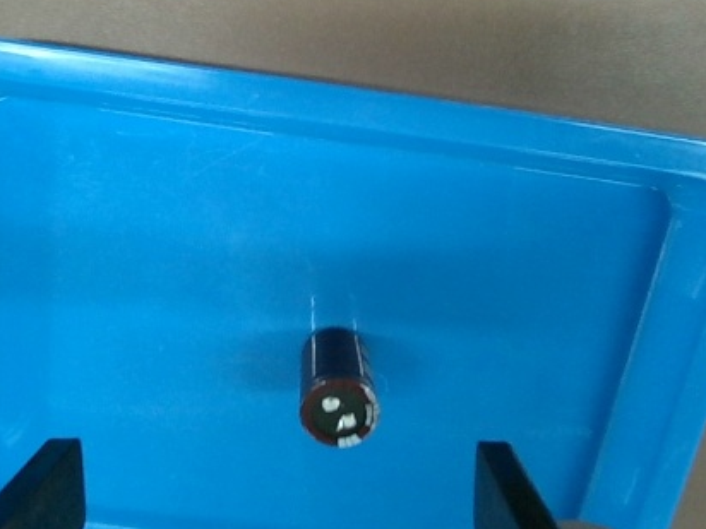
How far away does pixel (x=437, y=466) sit from the point where this was shot? (Unit: centimeters) Roughly is fine. Tell me briefly.
That's 32 centimetres.
In this picture, how far from the camera is pixel (x=669, y=202)? (Unit: centimeters) Roughly is fine. Tell me briefly.
It's roughly 28 centimetres from the lens.
What's the range from the camera to pixel (x=120, y=473)? (Unit: centimeters) Roughly is fine. Tell me briefly.
31 centimetres or so.
Estimate the distance that separates pixel (x=629, y=180) and pixel (x=388, y=43). (Unit: centimeters) Roughly is fine. Tell me briefly.
~11 centimetres
Depth reading at pixel (x=331, y=134)? (Unit: centimeters) Roughly is fine. Tell me briefly.
26 centimetres.
Compute the norm of the vector from pixel (x=437, y=466) to pixel (x=331, y=134). (Unit: centimeters) Roughly is fine. Tell me briefly.
About 17 centimetres, straight-line.
